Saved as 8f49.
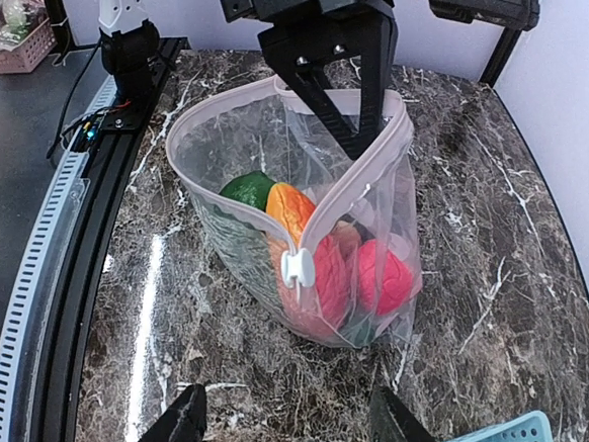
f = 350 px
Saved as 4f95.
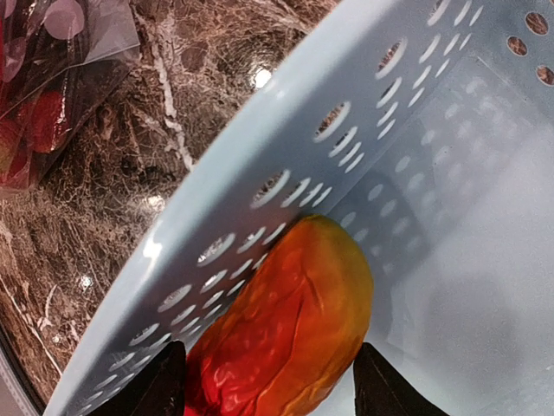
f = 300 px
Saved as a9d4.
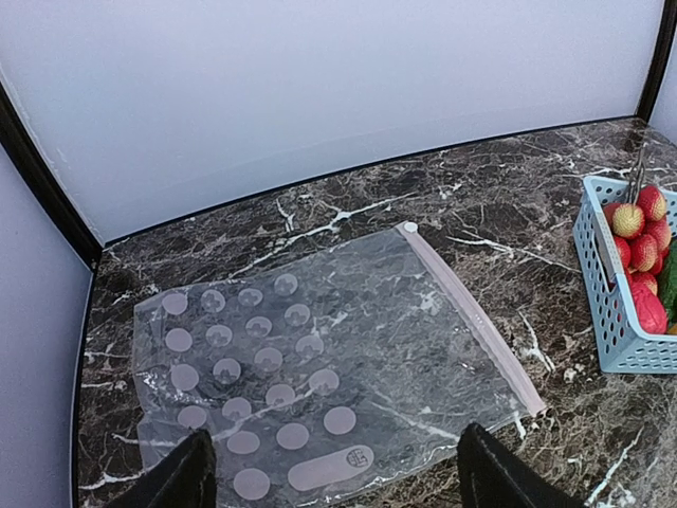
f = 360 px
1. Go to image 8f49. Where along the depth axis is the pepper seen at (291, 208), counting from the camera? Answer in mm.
roughly 250 mm
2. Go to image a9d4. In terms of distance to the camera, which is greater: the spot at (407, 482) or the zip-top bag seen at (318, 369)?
the zip-top bag seen at (318, 369)
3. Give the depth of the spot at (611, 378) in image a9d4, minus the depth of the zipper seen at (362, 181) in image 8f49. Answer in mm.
107 mm
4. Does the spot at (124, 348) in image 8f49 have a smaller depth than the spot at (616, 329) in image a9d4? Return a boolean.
false
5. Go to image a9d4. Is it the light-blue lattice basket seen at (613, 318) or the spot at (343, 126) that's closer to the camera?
the light-blue lattice basket seen at (613, 318)
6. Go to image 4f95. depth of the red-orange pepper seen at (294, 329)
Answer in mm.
roughly 75 mm
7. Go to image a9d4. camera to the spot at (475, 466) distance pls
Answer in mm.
roughly 75 mm
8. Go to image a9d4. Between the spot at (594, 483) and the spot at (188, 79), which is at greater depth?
the spot at (188, 79)
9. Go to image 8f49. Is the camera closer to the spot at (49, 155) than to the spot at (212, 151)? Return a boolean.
false
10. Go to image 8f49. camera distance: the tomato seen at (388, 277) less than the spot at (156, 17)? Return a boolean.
true
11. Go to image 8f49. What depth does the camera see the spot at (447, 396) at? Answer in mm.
roughly 326 mm
